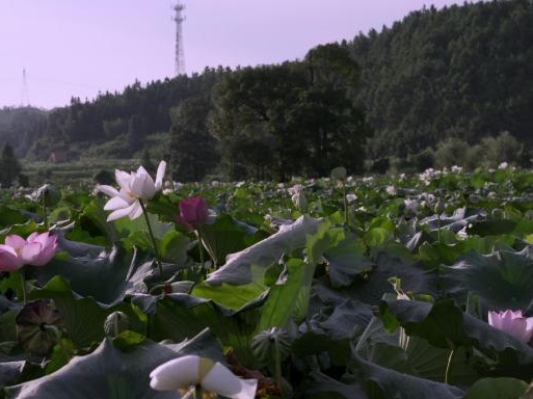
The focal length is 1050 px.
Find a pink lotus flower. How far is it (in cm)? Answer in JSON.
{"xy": [20, 251], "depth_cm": 260.1}
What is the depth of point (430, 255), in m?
3.16
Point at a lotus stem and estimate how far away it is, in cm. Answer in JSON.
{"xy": [152, 237], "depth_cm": 273.9}
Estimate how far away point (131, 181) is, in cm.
288.3
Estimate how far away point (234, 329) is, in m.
2.22
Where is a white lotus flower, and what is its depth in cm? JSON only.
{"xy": [132, 191], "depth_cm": 291.5}
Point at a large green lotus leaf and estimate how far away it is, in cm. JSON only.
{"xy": [105, 273], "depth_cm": 282.2}
